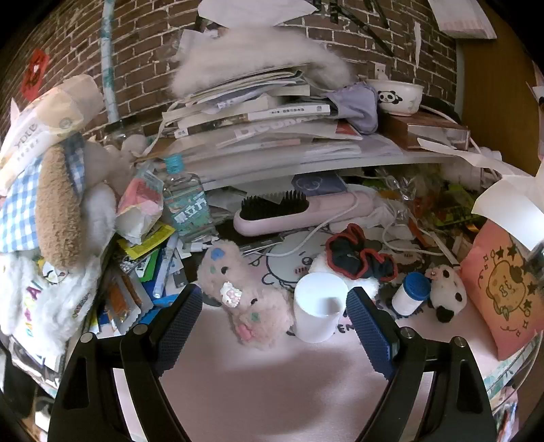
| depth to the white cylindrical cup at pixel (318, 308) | 132 mm |
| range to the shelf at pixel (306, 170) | 272 mm |
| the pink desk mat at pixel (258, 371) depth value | 142 mm |
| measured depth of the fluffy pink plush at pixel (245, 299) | 159 mm |
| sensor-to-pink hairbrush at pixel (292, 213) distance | 254 mm |
